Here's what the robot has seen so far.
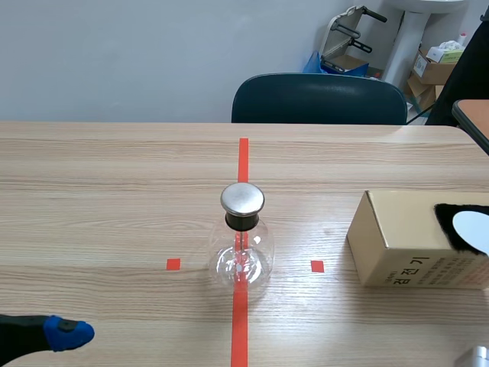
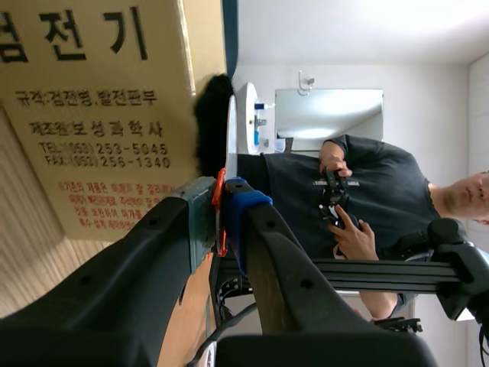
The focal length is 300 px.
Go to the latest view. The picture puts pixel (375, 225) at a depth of 93 cm.
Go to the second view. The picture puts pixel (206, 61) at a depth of 16 cm.
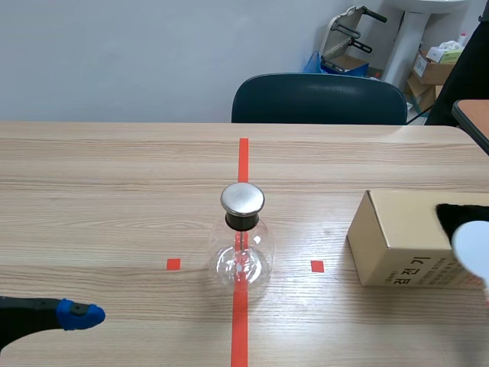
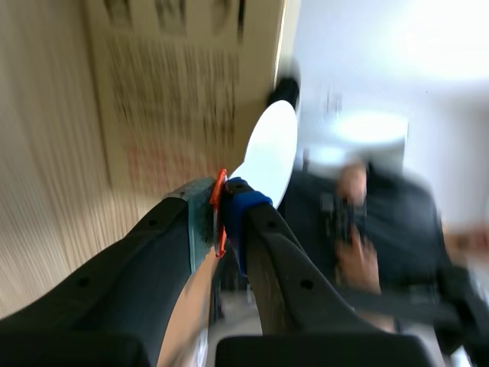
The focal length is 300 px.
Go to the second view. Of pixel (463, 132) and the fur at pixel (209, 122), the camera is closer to the fur at pixel (209, 122).
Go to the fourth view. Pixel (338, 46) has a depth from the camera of 209 cm.
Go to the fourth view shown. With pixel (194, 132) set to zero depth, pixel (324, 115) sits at 260 cm.
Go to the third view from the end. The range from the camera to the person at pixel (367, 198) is 95 cm.
